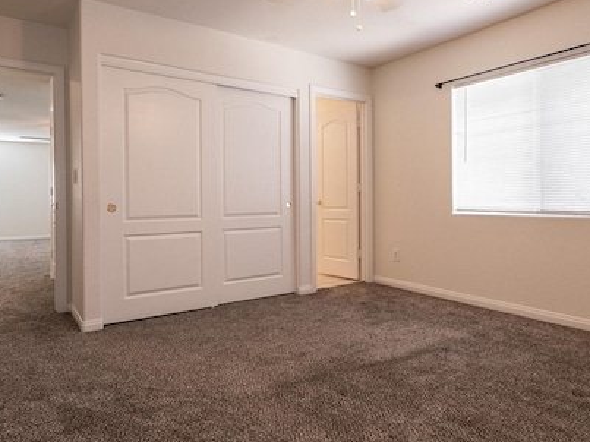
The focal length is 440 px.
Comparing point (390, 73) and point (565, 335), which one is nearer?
point (565, 335)

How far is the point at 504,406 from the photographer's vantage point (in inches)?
81.8

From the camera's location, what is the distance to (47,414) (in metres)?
2.11

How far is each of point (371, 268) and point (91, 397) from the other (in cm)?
350

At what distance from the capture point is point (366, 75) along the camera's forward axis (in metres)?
5.08

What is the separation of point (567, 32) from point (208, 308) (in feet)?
12.2

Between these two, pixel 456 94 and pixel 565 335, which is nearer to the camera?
pixel 565 335

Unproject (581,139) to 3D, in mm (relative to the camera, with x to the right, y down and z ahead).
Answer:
(2196, -622, 3241)

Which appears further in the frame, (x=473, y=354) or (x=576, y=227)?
(x=576, y=227)

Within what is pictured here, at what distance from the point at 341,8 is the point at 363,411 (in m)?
2.94

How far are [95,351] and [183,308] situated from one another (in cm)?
103

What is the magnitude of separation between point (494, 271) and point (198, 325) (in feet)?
8.47

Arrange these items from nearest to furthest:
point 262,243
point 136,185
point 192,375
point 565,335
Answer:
point 192,375, point 565,335, point 136,185, point 262,243

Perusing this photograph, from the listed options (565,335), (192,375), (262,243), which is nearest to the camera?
(192,375)

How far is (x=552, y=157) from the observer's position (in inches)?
136

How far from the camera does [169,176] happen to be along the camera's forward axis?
12.6ft

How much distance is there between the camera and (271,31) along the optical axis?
3.98 meters

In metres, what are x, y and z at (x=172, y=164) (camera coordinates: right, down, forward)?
(-1.05, -0.49, 3.85)

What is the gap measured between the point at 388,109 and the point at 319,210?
1.64m

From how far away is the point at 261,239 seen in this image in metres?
4.40

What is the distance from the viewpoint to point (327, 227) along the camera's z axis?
19.0 ft

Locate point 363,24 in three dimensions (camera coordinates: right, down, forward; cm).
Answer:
(61, -172, 376)

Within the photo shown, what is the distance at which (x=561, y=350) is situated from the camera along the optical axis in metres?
2.82
